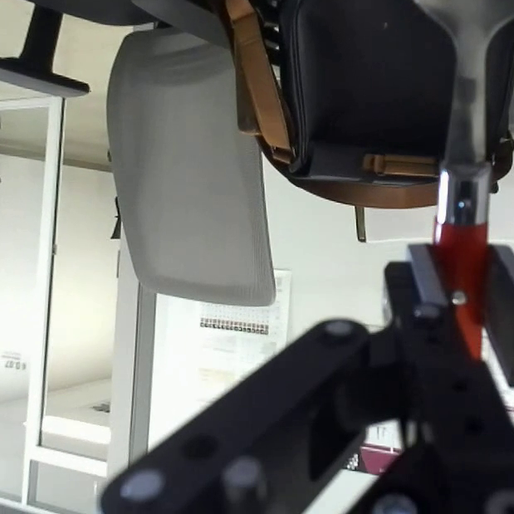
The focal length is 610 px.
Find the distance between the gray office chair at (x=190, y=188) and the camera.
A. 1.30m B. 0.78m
A.
